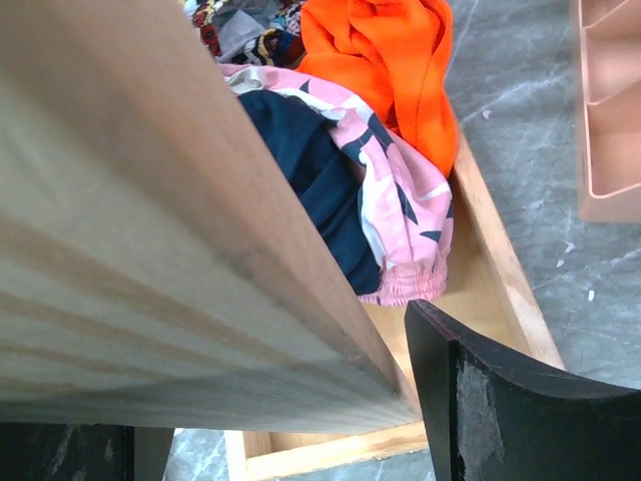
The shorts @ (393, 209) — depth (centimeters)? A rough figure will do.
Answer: ~28 cm
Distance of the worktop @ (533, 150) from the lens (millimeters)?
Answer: ~375 mm
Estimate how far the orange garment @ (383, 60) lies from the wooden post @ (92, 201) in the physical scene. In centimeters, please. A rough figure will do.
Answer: ~34 cm
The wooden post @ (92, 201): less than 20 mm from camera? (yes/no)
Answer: No
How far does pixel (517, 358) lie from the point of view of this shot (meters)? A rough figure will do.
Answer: ~0.08 m
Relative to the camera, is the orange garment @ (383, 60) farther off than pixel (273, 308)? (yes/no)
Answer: Yes
